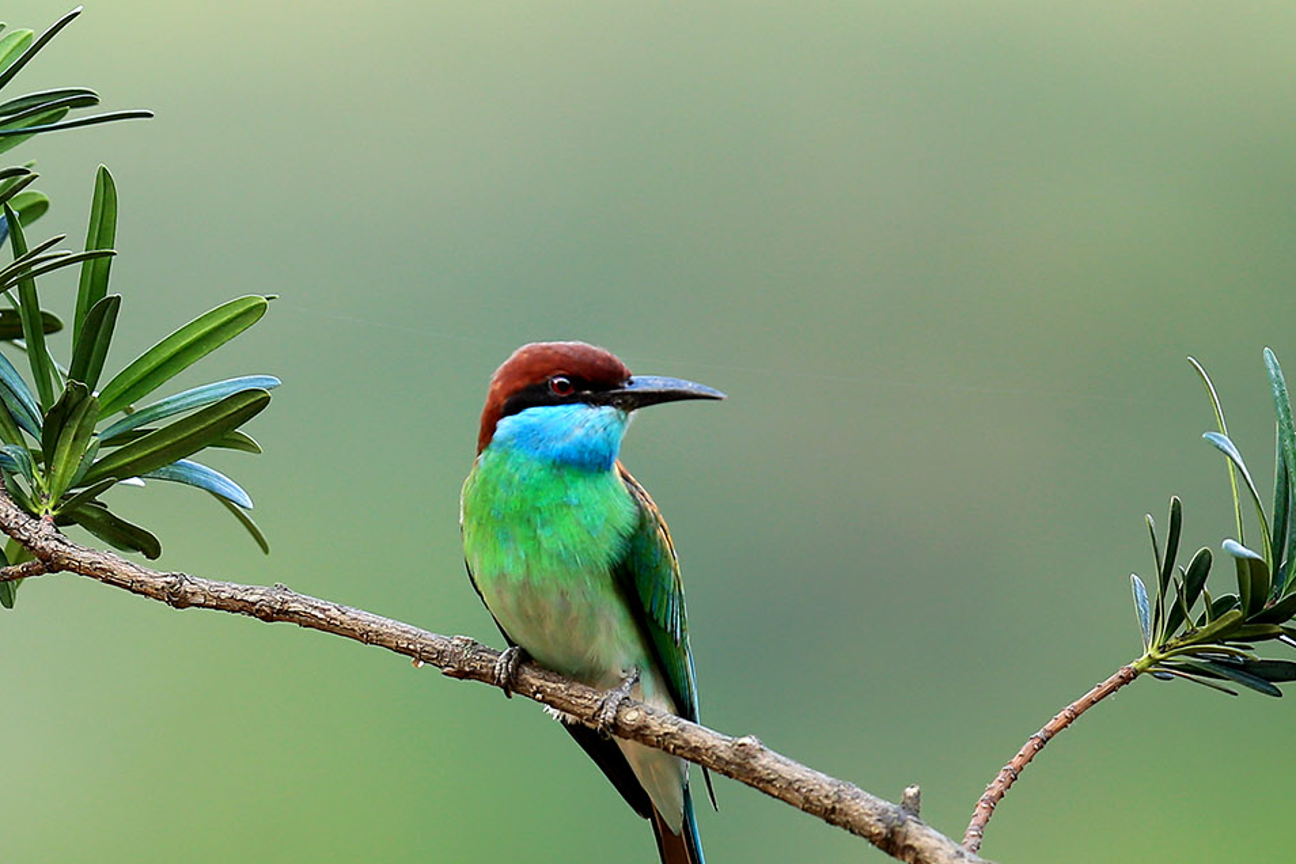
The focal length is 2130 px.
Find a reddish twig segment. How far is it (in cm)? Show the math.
Location: (1033, 750)
Edge pixels: (961, 844), (1135, 663)
Size in the image = √((1135 - 961)² + (844 - 663)²) = 251 px
Physical size ≈ 7.1 cm
Depth = focal length · physical size / size in the image = 2130 · 7.1 / 251 = 60.3 cm
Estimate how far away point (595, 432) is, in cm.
80.7
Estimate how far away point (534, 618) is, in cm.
81.6
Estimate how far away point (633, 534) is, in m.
0.820
